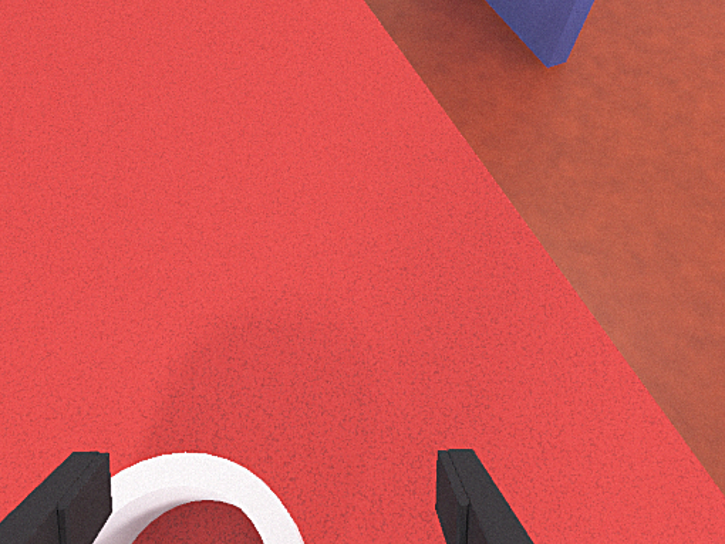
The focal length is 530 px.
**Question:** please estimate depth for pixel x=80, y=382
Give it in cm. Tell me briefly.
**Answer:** From the lens, pixel x=80, y=382 is about 27.9 centimetres away.

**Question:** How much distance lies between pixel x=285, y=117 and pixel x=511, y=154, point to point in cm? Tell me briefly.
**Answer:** distance from pixel x=285, y=117 to pixel x=511, y=154 is roughly 109.5 centimetres

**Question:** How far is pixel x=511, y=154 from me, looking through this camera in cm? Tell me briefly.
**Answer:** In this image, the depth of pixel x=511, y=154 is roughly 136.5 centimetres.

